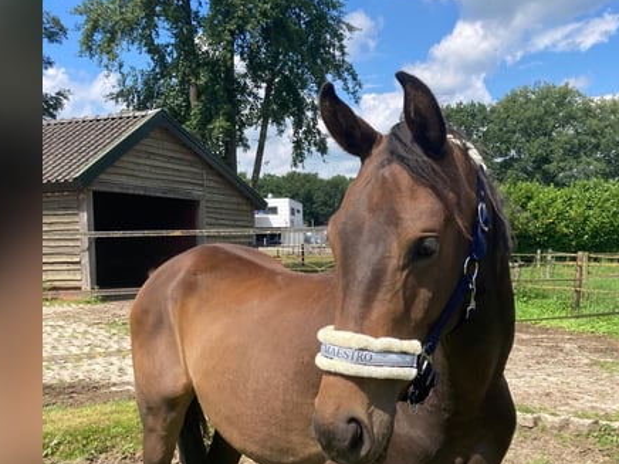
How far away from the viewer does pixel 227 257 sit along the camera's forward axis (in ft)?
11.2

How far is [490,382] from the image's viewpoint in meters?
1.89

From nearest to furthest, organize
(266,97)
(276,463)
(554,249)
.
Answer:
(276,463)
(266,97)
(554,249)

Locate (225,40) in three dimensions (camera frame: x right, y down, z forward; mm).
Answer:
(-3312, -7594, 24635)

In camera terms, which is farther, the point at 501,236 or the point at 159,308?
the point at 159,308

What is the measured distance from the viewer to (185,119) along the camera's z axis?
25561 mm

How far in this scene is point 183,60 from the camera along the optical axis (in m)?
25.5

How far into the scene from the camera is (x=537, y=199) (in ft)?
105

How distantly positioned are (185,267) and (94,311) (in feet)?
31.5

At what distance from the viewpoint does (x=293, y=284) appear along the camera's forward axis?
2.87 m

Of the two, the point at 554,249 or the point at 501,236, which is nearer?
the point at 501,236

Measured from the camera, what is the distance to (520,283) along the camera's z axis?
14.4m

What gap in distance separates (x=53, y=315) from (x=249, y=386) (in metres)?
10.1

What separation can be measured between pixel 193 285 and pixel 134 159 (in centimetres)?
1244

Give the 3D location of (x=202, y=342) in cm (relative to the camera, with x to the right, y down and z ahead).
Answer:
(-52, 55, 292)

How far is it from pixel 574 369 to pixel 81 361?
6.45 meters

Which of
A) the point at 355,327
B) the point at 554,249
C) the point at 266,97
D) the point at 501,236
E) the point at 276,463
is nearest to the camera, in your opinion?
the point at 355,327

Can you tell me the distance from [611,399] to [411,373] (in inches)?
219

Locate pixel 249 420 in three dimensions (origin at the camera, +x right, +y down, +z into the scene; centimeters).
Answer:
(-26, 83, 257)

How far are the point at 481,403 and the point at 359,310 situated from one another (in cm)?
72

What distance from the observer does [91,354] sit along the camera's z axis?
27.1 ft

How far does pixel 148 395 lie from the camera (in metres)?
3.15

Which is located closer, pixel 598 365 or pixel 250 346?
pixel 250 346
